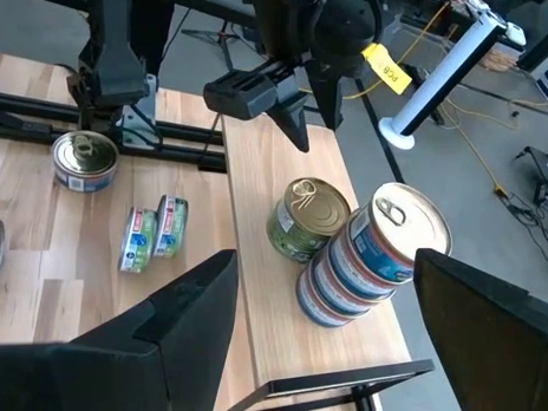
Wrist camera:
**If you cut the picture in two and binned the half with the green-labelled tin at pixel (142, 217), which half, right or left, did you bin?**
left

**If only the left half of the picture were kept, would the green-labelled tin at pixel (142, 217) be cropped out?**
no

